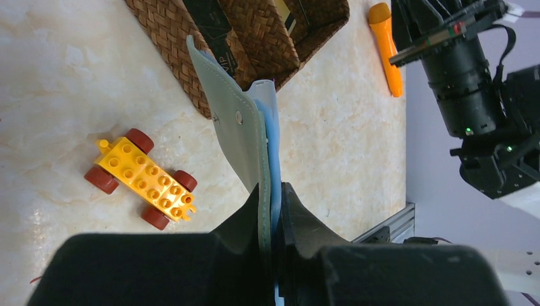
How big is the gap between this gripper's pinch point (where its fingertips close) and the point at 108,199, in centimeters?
19.6

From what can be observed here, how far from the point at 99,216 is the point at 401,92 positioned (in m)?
0.70

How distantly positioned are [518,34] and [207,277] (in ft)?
3.00

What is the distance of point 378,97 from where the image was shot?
67.0cm

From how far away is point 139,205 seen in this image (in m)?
0.28

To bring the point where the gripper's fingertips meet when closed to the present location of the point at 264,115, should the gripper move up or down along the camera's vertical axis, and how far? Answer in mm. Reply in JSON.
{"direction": "up", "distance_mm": 34}

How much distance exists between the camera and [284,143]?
434 mm

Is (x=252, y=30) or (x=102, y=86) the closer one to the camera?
(x=102, y=86)

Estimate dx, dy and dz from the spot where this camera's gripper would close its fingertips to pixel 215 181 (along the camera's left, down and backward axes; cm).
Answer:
(7.4, 1.6, -19.8)

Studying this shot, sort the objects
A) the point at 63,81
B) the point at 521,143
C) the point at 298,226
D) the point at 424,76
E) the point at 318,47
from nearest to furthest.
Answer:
the point at 298,226, the point at 63,81, the point at 521,143, the point at 318,47, the point at 424,76

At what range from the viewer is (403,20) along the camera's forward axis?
0.28m

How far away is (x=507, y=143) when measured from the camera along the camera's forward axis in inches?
11.58

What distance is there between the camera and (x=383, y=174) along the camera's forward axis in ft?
2.32

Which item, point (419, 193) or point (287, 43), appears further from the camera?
point (419, 193)

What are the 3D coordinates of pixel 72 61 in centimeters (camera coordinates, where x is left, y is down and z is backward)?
(17.6, -8.0, -23.7)

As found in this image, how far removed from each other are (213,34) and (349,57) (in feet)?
1.09

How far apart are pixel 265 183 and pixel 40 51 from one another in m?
0.24

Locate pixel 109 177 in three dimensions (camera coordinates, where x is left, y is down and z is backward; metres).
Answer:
(0.144, 0.021, -0.238)

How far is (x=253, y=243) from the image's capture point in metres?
0.08

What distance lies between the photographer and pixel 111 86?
0.853 ft

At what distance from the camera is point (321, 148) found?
50.7cm

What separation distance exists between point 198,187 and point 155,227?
0.06 meters

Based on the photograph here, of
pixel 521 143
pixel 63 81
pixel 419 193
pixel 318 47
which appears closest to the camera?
pixel 63 81

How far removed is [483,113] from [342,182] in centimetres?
30.2

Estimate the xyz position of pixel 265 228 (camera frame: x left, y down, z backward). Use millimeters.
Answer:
(3, 25, -91)

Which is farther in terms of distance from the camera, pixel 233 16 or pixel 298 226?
pixel 233 16

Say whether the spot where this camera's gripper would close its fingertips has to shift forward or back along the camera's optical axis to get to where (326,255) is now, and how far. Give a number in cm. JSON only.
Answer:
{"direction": "back", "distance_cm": 11.0}
